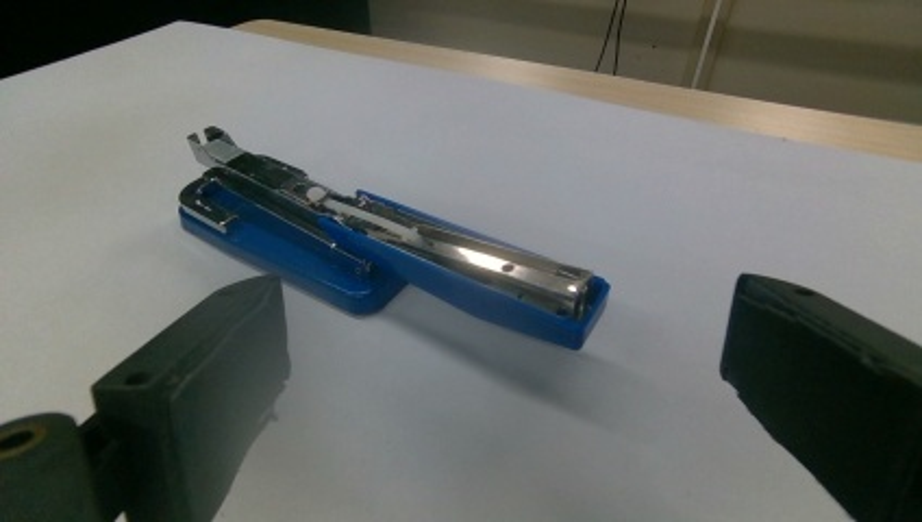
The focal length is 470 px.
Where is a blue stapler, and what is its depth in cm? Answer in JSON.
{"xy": [351, 244], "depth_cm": 18.9}
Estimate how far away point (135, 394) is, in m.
0.056
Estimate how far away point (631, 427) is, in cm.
15.3
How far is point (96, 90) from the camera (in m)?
0.386
